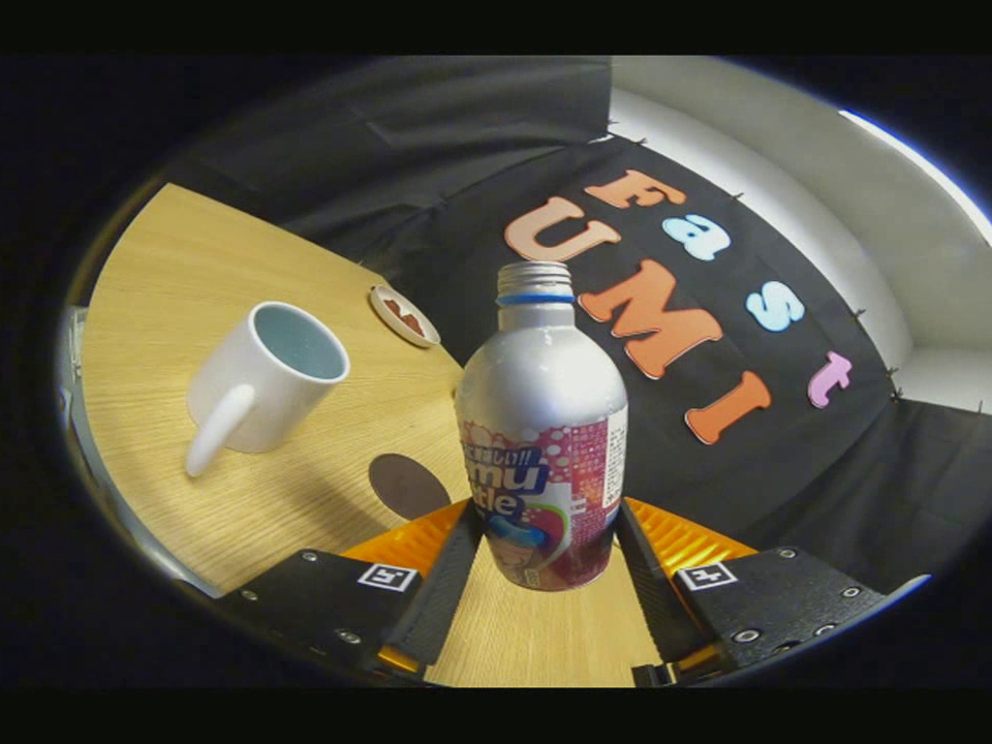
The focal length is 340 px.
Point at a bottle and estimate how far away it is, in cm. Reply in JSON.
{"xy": [543, 396], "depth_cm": 10.3}
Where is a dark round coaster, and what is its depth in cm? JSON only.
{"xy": [409, 489], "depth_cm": 31.5}
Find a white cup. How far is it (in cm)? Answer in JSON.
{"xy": [276, 365], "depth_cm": 13.0}
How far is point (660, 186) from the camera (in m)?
0.79
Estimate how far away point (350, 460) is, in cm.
26.6
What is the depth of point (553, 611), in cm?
32.5
